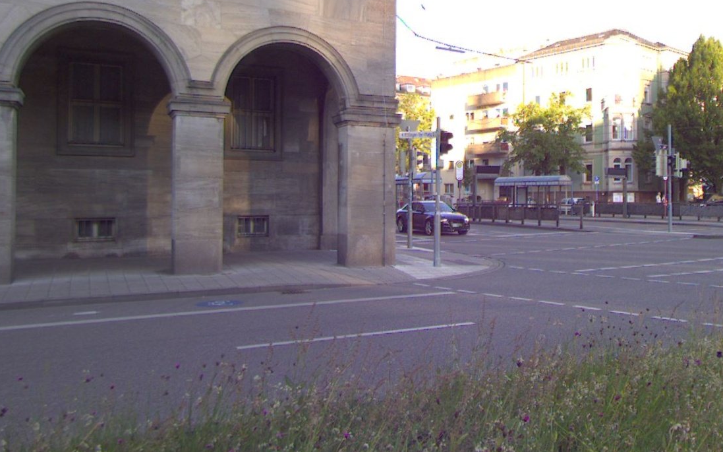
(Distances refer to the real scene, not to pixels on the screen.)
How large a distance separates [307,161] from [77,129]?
5.50 metres

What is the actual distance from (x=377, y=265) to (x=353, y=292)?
11.0ft

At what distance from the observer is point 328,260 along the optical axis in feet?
49.7

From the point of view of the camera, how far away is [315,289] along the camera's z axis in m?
12.0

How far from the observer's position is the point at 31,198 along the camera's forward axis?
1594 cm

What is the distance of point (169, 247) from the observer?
1403 cm

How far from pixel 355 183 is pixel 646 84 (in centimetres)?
5661

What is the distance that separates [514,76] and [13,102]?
6292 centimetres

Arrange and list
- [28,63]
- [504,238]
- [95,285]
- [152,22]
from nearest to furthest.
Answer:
1. [95,285]
2. [152,22]
3. [28,63]
4. [504,238]

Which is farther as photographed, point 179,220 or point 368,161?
point 368,161

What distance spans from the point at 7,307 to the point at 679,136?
52.6 metres

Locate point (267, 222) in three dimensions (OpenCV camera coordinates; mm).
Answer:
(-2421, -129, 17851)

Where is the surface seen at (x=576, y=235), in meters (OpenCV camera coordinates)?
(8.03, 0.38, 23.53)

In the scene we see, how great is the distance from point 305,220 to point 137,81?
5341 mm

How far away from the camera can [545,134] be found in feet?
190

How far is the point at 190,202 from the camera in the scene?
1378 centimetres

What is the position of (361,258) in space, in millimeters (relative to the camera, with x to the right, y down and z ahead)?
(32, 722, 15163)

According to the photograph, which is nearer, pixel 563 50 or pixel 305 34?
pixel 305 34

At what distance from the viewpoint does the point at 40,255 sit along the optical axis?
15.9m

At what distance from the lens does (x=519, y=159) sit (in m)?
69.7

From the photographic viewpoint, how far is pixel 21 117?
51.6 ft

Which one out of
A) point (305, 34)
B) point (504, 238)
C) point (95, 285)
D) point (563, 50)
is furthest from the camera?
point (563, 50)
